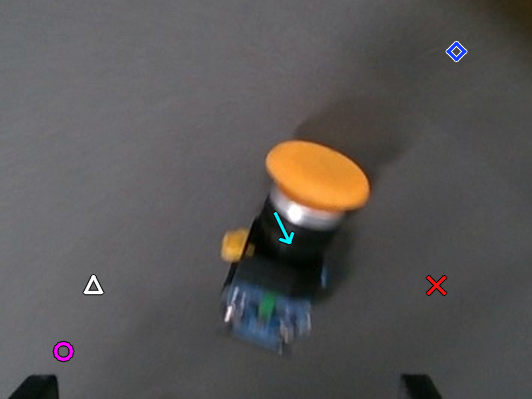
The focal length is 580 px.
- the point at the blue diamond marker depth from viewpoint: 0.210 metres
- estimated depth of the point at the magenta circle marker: 0.284 metres
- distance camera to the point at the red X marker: 0.250 metres
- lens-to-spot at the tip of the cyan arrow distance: 0.224 metres
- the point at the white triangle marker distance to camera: 0.266 metres
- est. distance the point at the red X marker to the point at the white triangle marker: 0.153 metres
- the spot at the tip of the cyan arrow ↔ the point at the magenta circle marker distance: 0.137 metres
